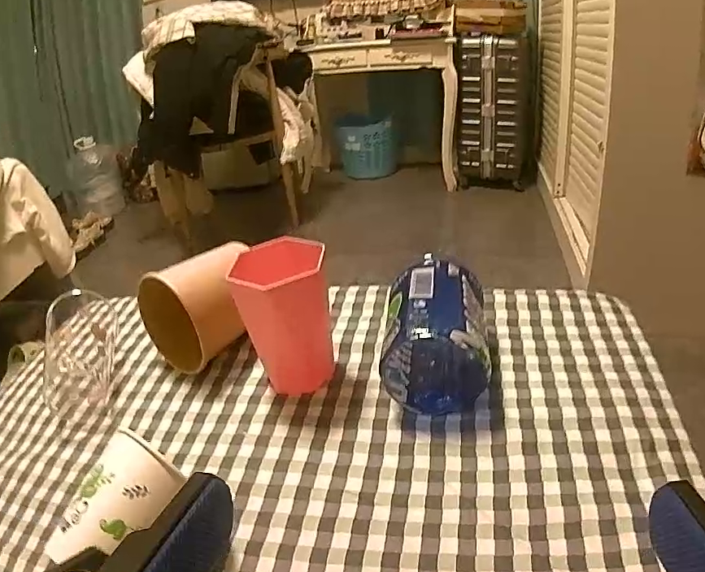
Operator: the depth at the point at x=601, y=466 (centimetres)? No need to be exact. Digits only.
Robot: 25
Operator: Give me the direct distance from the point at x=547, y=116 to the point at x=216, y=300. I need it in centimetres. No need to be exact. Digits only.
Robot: 199
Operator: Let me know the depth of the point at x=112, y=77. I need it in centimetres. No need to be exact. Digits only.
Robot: 284
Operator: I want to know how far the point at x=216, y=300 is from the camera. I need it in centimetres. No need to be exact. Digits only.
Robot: 36
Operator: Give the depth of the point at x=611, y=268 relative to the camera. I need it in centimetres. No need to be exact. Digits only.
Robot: 107
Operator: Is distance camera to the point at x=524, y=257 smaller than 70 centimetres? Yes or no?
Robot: No.
